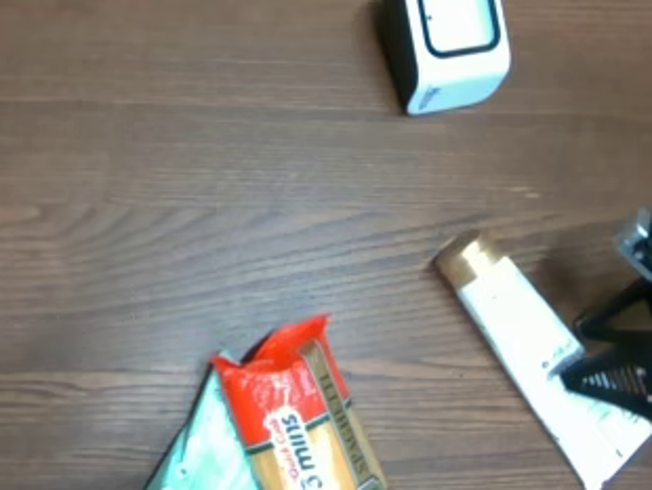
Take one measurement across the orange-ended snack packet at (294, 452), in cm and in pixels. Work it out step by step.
Real size ≈ 8.2 cm
Edge pixels: (252, 469), (360, 428)
Size in the image = √((360 - 252)² + (469 - 428)²) = 116 px
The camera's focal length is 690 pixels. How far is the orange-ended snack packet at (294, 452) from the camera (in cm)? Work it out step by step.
Distance = focal length × real size / size in the image = 690 × 8.2 / 116 = 48.8 cm
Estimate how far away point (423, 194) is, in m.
0.592
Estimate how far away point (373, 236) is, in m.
0.568
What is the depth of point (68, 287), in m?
0.505
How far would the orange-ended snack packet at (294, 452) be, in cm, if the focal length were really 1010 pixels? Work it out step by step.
Distance = focal length × real size / size in the image = 1010 × 8.2 / 116 = 71.4 cm
